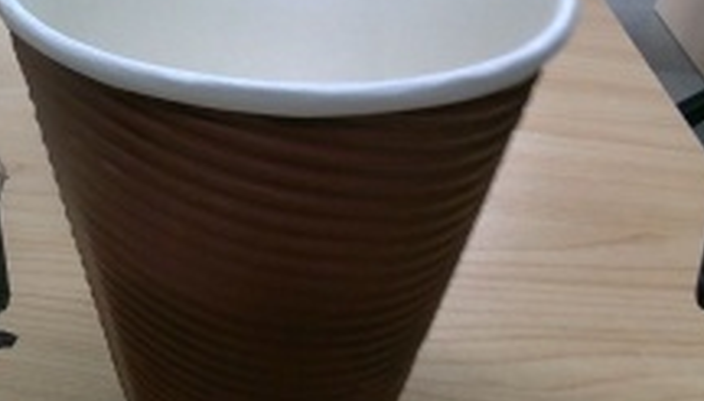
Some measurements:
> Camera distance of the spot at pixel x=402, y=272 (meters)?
0.106 meters.
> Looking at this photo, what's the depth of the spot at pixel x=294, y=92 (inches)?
Somewhere near 3.0 inches.
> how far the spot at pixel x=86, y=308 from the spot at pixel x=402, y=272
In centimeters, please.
My estimate is 11.6 centimeters.
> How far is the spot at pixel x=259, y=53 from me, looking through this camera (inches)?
It's roughly 6.0 inches from the lens.
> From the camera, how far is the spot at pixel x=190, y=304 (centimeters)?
That's 10.3 centimeters.
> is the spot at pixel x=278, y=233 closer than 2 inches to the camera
no
